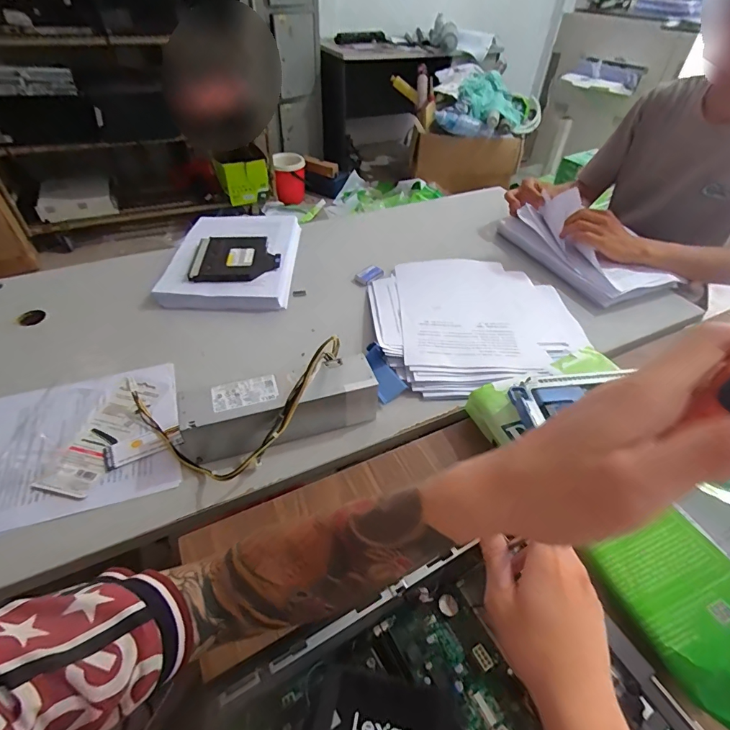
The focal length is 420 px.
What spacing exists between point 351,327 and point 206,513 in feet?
1.17

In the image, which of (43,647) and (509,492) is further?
(43,647)

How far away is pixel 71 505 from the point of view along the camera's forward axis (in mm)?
495

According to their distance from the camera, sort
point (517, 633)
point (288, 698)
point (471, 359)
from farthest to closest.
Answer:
point (471, 359), point (288, 698), point (517, 633)

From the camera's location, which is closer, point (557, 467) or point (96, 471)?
point (557, 467)

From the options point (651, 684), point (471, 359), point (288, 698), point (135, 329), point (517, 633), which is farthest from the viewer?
point (135, 329)

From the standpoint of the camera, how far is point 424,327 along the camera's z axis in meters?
0.68

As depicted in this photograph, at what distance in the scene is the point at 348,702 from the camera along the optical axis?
31.5cm

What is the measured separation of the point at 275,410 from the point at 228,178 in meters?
2.30

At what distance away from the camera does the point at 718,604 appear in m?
0.37

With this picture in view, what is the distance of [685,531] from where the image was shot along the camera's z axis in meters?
0.41

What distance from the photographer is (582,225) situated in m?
0.81

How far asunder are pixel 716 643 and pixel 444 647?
22.7 centimetres

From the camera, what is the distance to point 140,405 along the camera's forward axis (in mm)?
591

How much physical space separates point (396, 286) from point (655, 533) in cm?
53.1

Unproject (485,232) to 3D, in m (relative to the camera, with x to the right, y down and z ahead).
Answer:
(0.284, -0.313, 0.987)

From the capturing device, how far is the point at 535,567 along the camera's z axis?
293mm

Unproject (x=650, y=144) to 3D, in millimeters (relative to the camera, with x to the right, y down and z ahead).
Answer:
(707, -546, 1036)

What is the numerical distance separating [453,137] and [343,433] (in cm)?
252.2

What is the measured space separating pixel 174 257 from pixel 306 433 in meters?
0.48

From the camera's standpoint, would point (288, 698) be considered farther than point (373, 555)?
Yes

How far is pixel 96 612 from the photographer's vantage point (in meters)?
0.26

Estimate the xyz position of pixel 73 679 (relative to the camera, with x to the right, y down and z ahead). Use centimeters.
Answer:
(-15.9, 17.2, 22.8)
